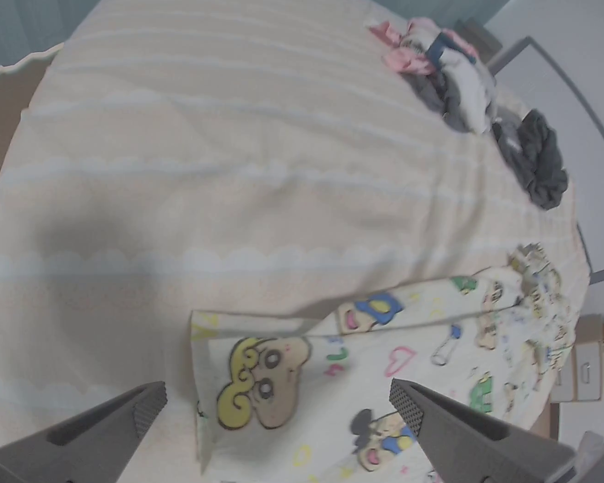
Operator: What's the depth to the point at (472, 370)?
Robot: Around 0.16 m.
Operator: Depth comparison between the point at (346, 172) and the point at (97, 321): which is farther?
Robot: It would be the point at (346, 172).
Operator: In this image, is the point at (90, 100) over 0.06 m away from the camera? (Y/N)
Robot: Y
Operator: What's the depth to the point at (341, 206)?
Robot: Looks like 0.20 m.
Operator: What's the range from the camera to the point at (188, 233)?
Robot: Roughly 0.14 m.
Operator: Where along the depth axis is the point at (372, 143), counting from the camera?
Robot: About 0.25 m from the camera.
Operator: dist the point at (188, 233) to the point at (472, 370)?
Robot: Roughly 0.25 m in a straight line.
